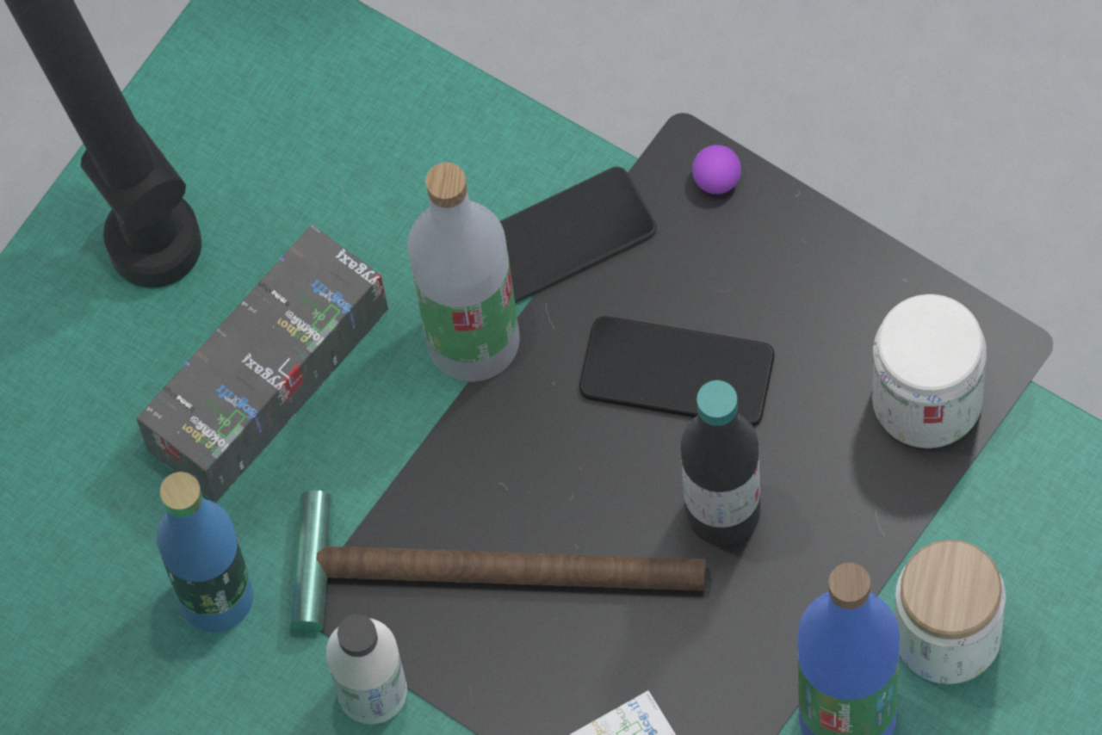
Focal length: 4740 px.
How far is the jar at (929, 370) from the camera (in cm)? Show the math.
Real size: about 8.6 cm
Endpoints: (873, 369), (984, 372)
Apparent size = sqrt((984 - 873)^2 + (372 - 369)^2) = 111 px
Distance from the camera = focal length * real size / apparent size = 4740 * 8.6 / 111 = 367.2 cm
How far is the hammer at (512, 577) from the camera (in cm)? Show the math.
Real size: about 27.6 cm
Endpoints: (294, 559), (642, 588)
Apparent size = sqrt((642 - 294)^2 + (588 - 559)^2) = 349 px
Distance from the camera = focal length * real size / apparent size = 4740 * 27.6 / 349 = 374.9 cm
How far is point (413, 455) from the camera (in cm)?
380.8
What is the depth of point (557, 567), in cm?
373.7
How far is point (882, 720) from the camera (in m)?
3.625
